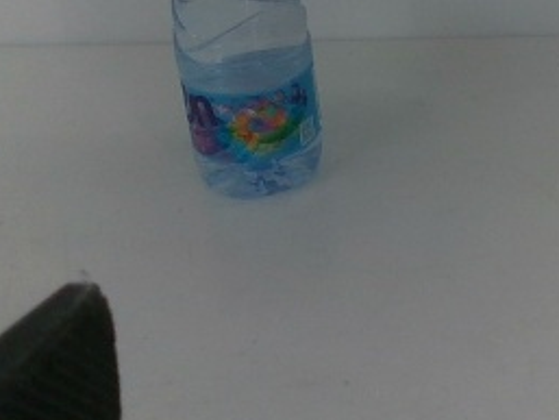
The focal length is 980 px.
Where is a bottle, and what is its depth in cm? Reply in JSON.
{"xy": [244, 59], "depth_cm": 45.2}
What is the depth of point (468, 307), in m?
0.400
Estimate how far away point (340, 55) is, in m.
0.644
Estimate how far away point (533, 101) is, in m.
0.563
